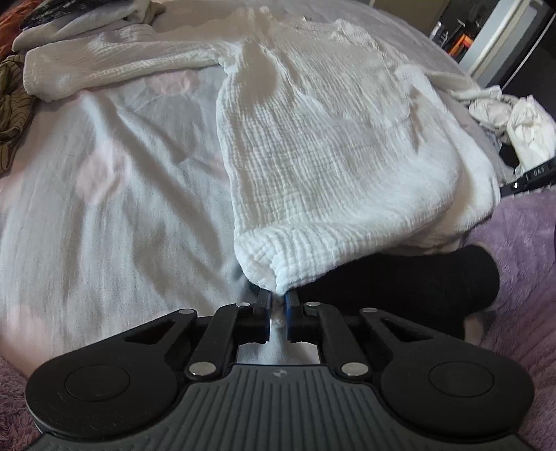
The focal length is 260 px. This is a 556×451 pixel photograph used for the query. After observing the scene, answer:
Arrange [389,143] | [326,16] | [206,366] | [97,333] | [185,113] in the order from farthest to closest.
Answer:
[326,16] > [389,143] > [185,113] > [97,333] > [206,366]

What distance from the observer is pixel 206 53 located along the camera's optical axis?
0.315m

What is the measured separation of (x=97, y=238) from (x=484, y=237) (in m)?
0.408

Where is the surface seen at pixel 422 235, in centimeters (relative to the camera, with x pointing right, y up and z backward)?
(15.7, -0.3, -25.5)

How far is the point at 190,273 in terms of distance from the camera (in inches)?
7.72

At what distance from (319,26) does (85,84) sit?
54.1 cm

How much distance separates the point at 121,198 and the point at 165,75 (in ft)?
0.683

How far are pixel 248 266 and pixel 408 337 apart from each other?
112 mm

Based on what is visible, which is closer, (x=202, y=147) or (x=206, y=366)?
(x=206, y=366)

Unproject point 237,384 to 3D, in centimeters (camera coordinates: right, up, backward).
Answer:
(-1.0, -3.7, -5.6)

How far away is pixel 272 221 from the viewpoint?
22.8 cm

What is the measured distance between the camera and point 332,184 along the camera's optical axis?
0.262m

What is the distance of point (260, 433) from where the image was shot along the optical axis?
41mm

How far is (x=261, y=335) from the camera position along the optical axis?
101mm

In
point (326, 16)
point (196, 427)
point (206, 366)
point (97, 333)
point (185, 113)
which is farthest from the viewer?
point (326, 16)

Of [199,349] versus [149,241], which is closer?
[199,349]

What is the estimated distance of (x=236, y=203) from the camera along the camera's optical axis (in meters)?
0.225

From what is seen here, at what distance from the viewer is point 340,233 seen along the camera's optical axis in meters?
0.189

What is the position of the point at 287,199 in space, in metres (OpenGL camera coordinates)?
(0.008, 0.031, -0.241)

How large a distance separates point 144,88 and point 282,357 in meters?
0.351

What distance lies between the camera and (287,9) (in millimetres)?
523

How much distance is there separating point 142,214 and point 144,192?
2.3cm

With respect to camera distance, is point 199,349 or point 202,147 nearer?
point 199,349
